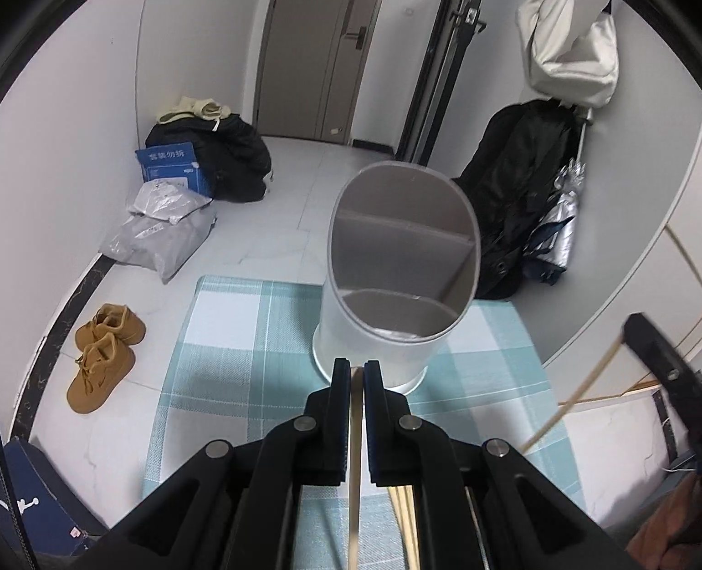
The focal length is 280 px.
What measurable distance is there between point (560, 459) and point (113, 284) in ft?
4.059

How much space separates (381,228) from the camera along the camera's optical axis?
19.8cm

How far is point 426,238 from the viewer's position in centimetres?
20.0

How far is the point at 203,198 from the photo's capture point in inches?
39.62

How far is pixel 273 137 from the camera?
212.6 cm

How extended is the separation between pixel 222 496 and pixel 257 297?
0.274 metres

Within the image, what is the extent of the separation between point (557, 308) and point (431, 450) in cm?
48.8

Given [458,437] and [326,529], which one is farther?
[458,437]

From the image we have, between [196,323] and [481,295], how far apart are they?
48.9 centimetres

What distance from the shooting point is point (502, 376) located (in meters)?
0.287

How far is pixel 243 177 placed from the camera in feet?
3.659

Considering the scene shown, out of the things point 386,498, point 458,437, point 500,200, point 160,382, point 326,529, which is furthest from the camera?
point 160,382

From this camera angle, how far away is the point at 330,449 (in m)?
0.069

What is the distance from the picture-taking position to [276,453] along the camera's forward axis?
0.206ft

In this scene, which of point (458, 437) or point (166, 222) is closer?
point (458, 437)

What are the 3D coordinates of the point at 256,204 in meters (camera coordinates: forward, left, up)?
(1.255, 0.452, 0.391)

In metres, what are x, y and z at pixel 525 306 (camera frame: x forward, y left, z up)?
(0.496, -0.358, -0.040)

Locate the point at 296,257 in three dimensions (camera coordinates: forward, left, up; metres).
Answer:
(1.027, 0.201, 0.101)

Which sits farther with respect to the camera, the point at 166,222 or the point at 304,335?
the point at 166,222

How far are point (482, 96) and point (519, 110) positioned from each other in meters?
0.458

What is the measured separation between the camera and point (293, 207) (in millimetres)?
1290

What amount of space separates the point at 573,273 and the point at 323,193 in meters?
1.290

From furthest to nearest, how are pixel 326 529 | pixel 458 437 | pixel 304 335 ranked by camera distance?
pixel 304 335 → pixel 458 437 → pixel 326 529
